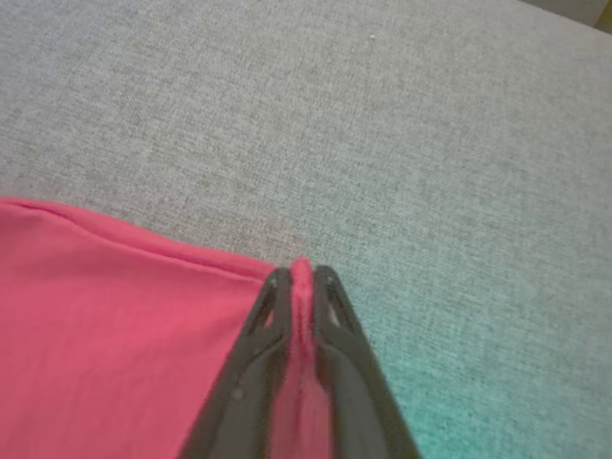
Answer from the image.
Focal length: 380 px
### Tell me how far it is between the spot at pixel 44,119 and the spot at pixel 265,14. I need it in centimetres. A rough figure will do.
approx 9 cm

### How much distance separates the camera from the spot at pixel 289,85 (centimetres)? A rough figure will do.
Looks like 13 cm.

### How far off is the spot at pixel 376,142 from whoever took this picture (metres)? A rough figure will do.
It's 0.13 m away.

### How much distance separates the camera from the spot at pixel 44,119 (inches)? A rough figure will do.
Approximately 5 in.

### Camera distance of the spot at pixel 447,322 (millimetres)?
Maybe 108 mm.

